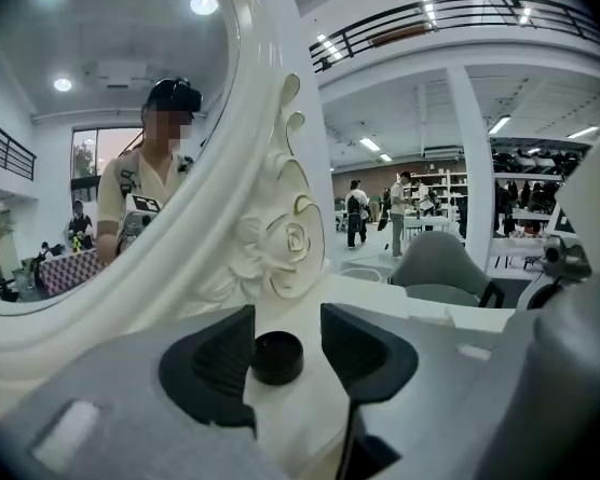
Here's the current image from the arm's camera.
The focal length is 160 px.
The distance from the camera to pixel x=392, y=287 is twenty-four centimetres.
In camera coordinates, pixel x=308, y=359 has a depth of fourteen centimetres.
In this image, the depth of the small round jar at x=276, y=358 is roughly thirteen centimetres.
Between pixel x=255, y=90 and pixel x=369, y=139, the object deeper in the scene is pixel x=369, y=139.
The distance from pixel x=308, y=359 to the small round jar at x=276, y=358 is three centimetres.
